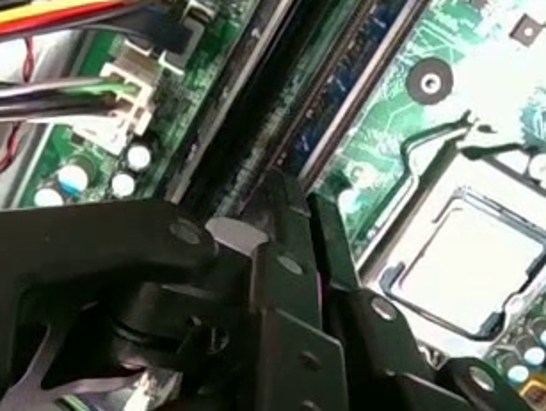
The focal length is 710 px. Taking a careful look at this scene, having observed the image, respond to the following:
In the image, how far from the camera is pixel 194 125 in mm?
182

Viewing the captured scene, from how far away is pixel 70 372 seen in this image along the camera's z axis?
0.11 metres

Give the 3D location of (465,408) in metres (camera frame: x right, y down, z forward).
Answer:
(0.029, 0.031, 0.107)

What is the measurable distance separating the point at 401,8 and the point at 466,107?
0.111 ft

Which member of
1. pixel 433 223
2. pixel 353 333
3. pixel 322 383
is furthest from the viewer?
pixel 433 223

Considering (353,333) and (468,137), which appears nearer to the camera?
(353,333)

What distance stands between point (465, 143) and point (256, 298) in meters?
0.10

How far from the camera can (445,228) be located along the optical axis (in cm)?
19.7

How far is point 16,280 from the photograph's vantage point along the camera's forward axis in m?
0.09

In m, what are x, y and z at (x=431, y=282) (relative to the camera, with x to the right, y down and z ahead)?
(0.045, 0.022, 0.202)

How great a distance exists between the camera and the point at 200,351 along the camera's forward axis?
0.11 metres

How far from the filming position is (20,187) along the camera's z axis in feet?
0.66

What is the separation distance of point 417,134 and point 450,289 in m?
0.05

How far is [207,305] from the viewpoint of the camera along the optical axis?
0.369 ft

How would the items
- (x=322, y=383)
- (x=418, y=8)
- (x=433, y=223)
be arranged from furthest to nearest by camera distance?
(x=433, y=223) > (x=418, y=8) > (x=322, y=383)

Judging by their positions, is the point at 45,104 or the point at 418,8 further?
the point at 418,8

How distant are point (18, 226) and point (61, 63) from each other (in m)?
0.10

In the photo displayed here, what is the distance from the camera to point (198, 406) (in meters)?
0.09

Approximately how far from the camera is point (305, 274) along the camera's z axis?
0.425ft

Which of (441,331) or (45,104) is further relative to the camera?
(441,331)

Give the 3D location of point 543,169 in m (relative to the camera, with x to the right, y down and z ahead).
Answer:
(0.073, -0.009, 0.195)

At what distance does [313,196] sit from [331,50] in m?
0.04

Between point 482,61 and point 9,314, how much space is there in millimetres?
144
